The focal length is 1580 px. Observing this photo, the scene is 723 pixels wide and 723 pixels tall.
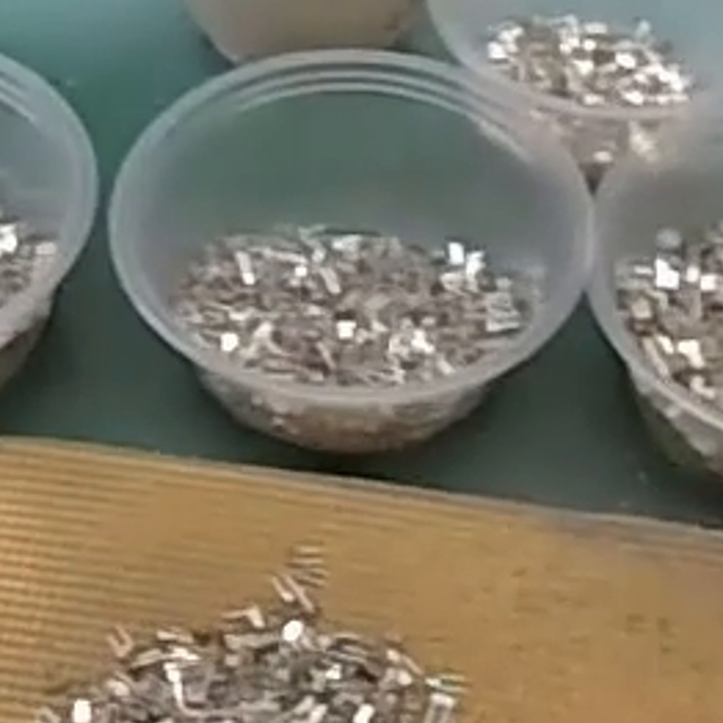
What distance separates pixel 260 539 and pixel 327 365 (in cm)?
5.4

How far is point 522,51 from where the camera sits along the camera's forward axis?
576 millimetres

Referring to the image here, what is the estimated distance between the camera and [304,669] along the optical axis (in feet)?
1.37

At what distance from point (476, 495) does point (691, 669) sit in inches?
3.16

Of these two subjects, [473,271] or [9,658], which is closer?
[9,658]

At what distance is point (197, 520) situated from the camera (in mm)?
458

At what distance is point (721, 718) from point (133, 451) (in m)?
0.19

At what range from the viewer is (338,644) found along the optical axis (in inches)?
16.75

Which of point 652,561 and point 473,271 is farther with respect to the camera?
point 473,271

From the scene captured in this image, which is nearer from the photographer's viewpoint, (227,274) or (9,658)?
(9,658)

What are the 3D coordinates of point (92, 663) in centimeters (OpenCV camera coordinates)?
(-7.3, 8.2, 42.2)

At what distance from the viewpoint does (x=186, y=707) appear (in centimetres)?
40.5

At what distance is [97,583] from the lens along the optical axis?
0.44 meters

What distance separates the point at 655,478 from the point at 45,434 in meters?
0.18

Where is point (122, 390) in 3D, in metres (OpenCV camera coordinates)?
(-0.074, 0.009, 0.485)

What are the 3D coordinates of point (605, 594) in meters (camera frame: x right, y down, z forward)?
(0.069, 0.066, 0.447)

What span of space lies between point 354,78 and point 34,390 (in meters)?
0.14

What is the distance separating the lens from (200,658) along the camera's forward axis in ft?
1.37

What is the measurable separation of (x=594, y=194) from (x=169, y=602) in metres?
0.17

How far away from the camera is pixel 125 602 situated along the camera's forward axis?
0.44 meters

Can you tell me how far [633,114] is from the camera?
555 millimetres
